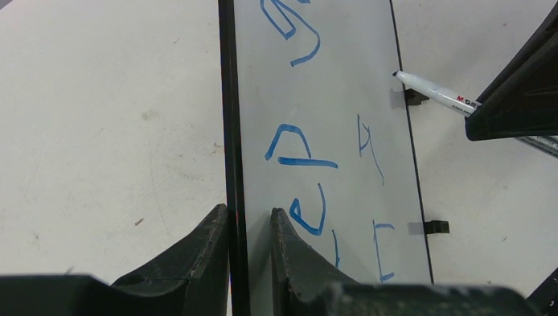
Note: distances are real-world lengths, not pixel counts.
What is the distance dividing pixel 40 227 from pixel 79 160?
0.090 m

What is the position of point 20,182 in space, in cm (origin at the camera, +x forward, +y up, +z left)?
(40.2, -3.0, 31.4)

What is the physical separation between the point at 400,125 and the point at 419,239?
0.378 ft

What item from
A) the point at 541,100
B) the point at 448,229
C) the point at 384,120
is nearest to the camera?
the point at 541,100

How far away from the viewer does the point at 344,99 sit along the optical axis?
238mm

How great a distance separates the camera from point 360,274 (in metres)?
0.208

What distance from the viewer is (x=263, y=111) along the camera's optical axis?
6.06 inches

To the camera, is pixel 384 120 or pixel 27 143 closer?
pixel 384 120

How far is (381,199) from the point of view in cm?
26.5

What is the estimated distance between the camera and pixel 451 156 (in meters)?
0.406

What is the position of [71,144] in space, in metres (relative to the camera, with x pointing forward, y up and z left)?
(0.413, 0.017, 0.254)

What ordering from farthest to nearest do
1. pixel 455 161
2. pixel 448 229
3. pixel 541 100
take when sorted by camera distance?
pixel 455 161, pixel 448 229, pixel 541 100

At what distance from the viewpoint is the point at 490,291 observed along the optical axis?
0.113 ft

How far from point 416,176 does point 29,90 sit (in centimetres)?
48.4

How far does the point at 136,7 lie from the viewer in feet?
1.489

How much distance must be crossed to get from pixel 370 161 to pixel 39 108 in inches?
16.08

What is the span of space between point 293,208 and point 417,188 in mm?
263

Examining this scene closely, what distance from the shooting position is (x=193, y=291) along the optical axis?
0.199 feet

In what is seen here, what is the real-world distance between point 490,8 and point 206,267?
50.6cm

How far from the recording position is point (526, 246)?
1.257 ft

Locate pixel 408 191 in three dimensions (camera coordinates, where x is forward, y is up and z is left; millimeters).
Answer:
(344, -33, -126)

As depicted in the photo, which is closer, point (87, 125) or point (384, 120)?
point (384, 120)

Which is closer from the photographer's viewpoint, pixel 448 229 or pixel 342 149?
pixel 342 149
